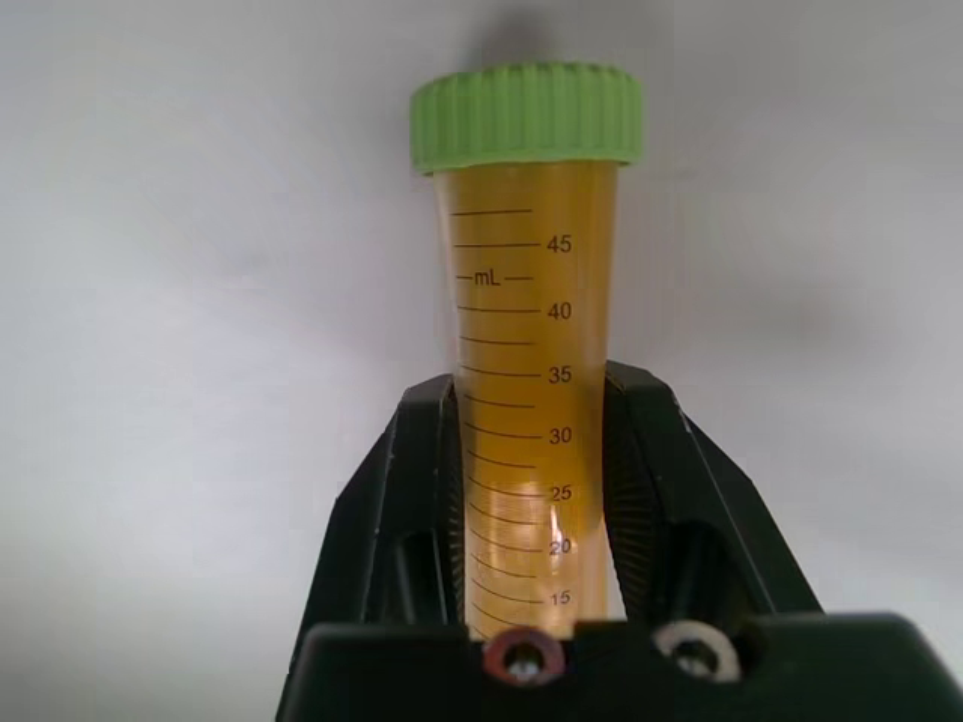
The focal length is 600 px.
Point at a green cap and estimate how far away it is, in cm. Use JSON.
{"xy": [539, 112], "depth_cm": 7.1}
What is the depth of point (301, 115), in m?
0.108
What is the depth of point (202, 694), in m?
0.156
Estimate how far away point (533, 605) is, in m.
0.096
